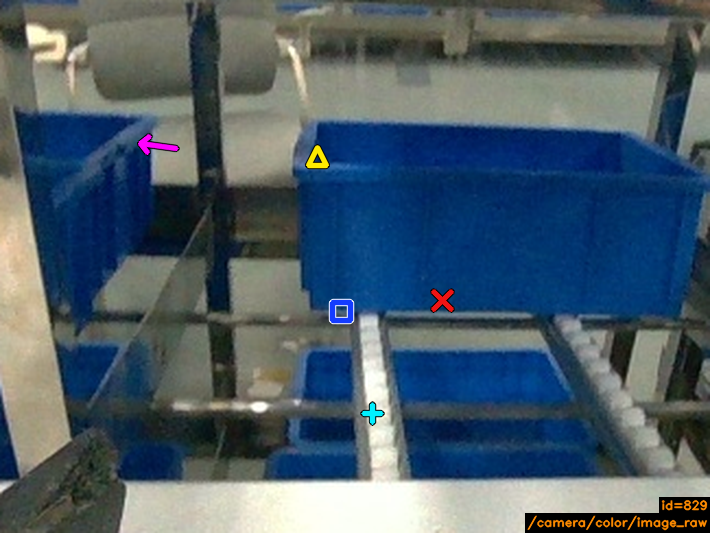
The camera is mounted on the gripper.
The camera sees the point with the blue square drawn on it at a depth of 1.046 m.
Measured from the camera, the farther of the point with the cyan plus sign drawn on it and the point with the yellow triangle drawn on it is the point with the yellow triangle drawn on it.
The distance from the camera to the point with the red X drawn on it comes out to 1.011 m.
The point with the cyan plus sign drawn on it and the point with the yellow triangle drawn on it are 0.529 m apart.
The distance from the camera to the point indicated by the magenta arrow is 1.176 m.
